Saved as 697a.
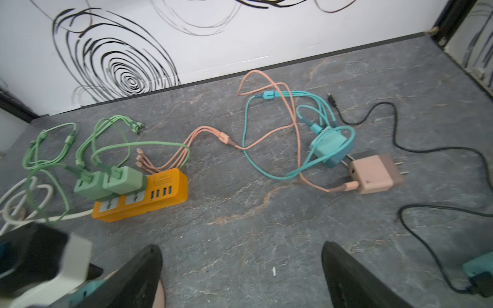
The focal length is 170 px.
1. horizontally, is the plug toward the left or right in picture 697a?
Right.
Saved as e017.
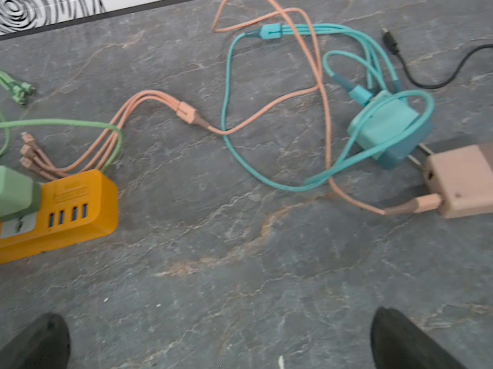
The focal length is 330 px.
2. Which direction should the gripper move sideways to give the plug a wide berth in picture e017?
Left.
